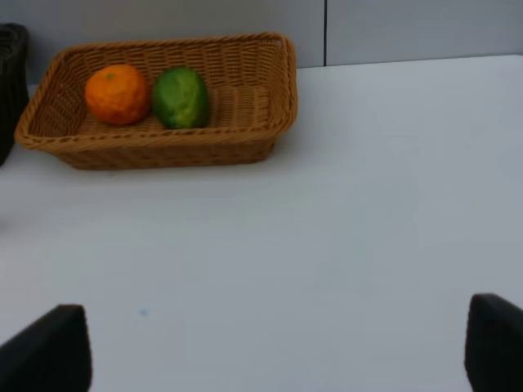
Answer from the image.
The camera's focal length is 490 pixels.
Question: Is the arm less likely to bump nearby things while moving the tan basket near column 248, row 71 than while moving the fruit near column 117, row 90?
(a) no (b) yes
Answer: a

Question: To hold on to the fruit near column 117, row 90 with a single half-width crop, which side should I cut away, left or right?
(a) left (b) right
Answer: b

Question: At the same distance, could all of the fruit near column 117, row 90 be captured in a frame sized to just contain the tan basket near column 248, row 71?
(a) yes (b) no
Answer: a

